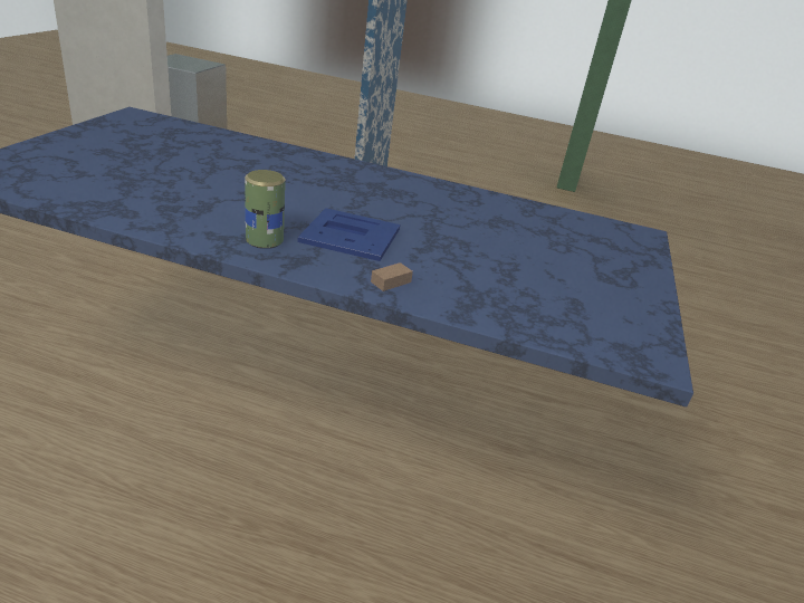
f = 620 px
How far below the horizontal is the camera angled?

32°.

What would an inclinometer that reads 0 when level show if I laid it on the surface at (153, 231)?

0°.

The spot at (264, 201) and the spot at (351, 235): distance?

0.18 metres.

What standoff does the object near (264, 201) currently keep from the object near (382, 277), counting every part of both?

0.19 metres.

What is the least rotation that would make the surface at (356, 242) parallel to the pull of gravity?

88°.

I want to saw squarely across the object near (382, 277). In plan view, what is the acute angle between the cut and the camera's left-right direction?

45°.

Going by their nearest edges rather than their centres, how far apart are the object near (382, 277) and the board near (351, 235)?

0.05 metres.

